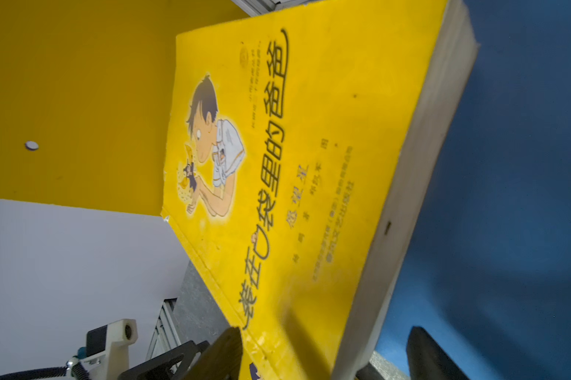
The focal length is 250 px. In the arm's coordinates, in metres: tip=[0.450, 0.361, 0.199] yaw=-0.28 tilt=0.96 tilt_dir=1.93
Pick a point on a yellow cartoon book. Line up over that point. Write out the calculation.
Yellow cartoon book: pixel (290, 158)
Going straight down, the gripper lands at: (320, 342)
Gap right in the picture ≈ 0.002 m
Gap up in the picture ≈ 0.063 m
Picture right, in the arm's axes = (cos(yaw), sin(yaw)) = (cos(-0.28), sin(-0.28)) = (0.961, -0.276)
Picture up, in the arm's axes = (-sin(yaw), cos(yaw)) = (0.276, 0.961)
Move = gap right × picture right + gap up × picture up = 0.002 × (0.961, -0.276) + 0.063 × (0.276, 0.961) = (0.019, 0.060) m
New position = tip + move = (0.450, 0.361) + (0.019, 0.060) = (0.469, 0.421) m
Length of the move = √(0.019² + 0.060²) = 0.063 m
Lined up before the move (within 0.02 m)? 0.063 ≥ 0.02, so no
